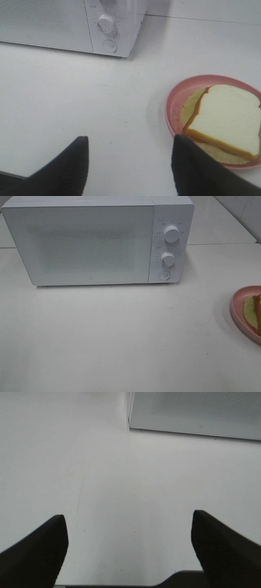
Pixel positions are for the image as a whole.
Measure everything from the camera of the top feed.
Relative to the hand, does the sandwich at pixel <229, 118> fall on the left or right? Answer in a sentence. -> In the photo, the sandwich at pixel <229, 118> is found to the right of the gripper.
Relative to the hand, does the round pink plate at pixel <173, 104> fall on the left or right? Answer in a sentence. -> In the photo, the round pink plate at pixel <173, 104> is found to the right of the gripper.
What's the approach distance from the fingertips to the sandwich at pixel <229, 118>? Answer in a sentence. -> Depth-wise, along the approach, the sandwich at pixel <229, 118> lies in front of the fingers by 22.6 centimetres.
How much reach is still needed along the approach axis to get level with the round pink plate at pixel <173, 104>? Answer in a sentence. -> The along-axis distance from the fingertips to the round pink plate at pixel <173, 104> works out to 30.6 centimetres.
